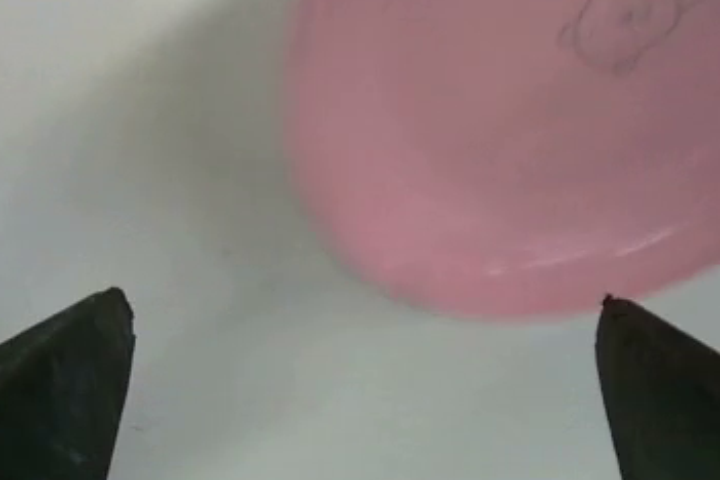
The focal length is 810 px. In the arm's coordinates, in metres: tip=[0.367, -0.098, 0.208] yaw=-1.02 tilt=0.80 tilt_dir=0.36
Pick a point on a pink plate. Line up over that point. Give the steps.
Pink plate: at (624, 1)
Where the gripper would land: (299, 219)
Error right in the picture ≈ 0.072 m
Error up in the picture ≈ 0.067 m
Picture right, in the arm's axes = (cos(yaw), sin(yaw)) = (cos(-1.02), sin(-1.02)) = (0.523, -0.852)
Picture up, in the arm's axes = (-sin(yaw), cos(yaw)) = (0.852, 0.523)
Move = error right × picture right + error up × picture up = 0.072 × (0.523, -0.852) + 0.067 × (0.852, 0.523) = (0.095, -0.026) m
Goal = tip + move = (0.367, -0.098) + (0.095, -0.026) = (0.462, -0.124) m
Distance to move = √(0.095² + (-0.026)²) = 0.098 m
Lined up already (within 0.02 m)? 0.098 ≥ 0.02, so no
